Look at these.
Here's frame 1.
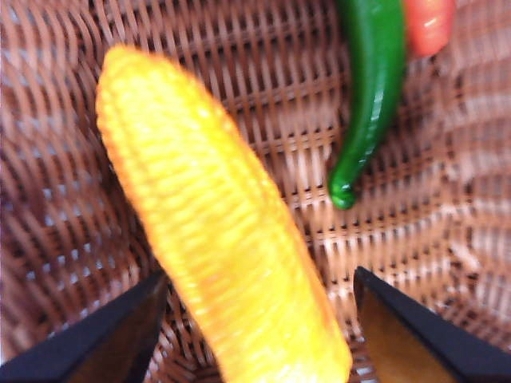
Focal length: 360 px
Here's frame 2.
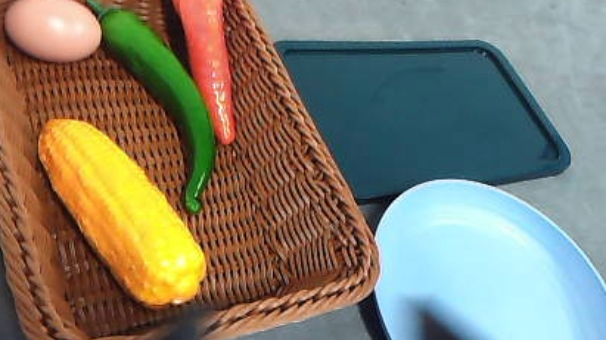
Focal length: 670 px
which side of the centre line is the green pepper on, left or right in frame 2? left
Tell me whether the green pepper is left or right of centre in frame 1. right
